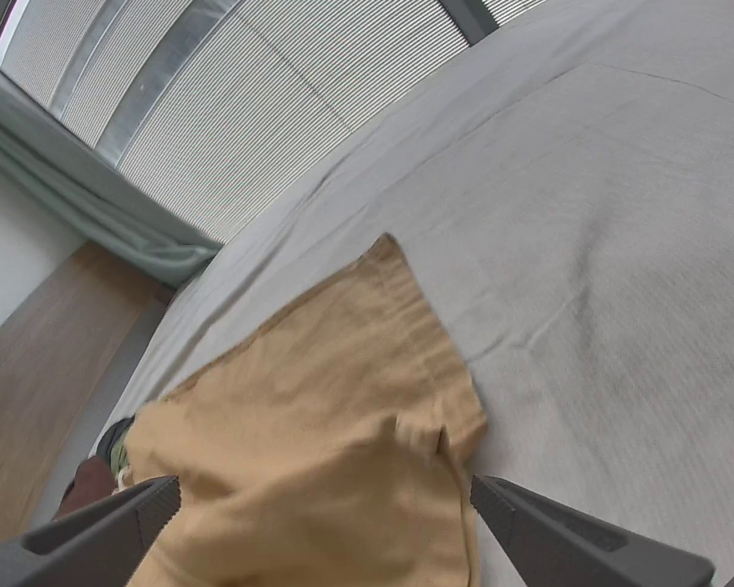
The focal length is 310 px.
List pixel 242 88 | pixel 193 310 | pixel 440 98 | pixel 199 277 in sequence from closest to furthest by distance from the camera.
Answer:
pixel 440 98 → pixel 193 310 → pixel 242 88 → pixel 199 277

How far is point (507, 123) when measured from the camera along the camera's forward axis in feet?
1.071

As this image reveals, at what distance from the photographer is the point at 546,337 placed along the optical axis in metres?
0.146

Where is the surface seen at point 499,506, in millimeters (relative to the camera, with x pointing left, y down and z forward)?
(-38, 57, 71)

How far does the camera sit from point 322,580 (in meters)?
0.113

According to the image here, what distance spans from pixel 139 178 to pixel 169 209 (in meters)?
0.181

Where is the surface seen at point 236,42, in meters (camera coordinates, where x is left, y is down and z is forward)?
(0.406, -0.861, 0.842)

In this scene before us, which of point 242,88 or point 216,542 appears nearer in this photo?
point 216,542

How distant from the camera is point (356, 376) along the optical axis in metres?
0.201

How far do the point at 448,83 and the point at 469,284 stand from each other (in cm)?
63.6

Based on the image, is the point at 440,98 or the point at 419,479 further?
the point at 440,98

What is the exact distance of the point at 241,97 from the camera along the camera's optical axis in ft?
3.094

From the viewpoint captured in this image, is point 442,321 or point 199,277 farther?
point 199,277

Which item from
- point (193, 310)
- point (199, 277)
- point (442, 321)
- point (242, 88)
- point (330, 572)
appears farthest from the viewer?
point (199, 277)

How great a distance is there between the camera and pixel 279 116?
100.3 cm

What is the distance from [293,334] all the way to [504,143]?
0.962ft

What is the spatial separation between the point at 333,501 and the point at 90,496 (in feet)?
1.774

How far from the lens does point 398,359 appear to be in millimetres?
188

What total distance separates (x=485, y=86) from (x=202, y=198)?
41.86 inches

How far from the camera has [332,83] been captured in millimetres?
971

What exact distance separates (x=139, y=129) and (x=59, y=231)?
55.3cm

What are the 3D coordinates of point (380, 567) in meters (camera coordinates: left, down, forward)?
(-0.010, 0.118, 0.107)

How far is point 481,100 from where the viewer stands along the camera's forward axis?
16.85 inches
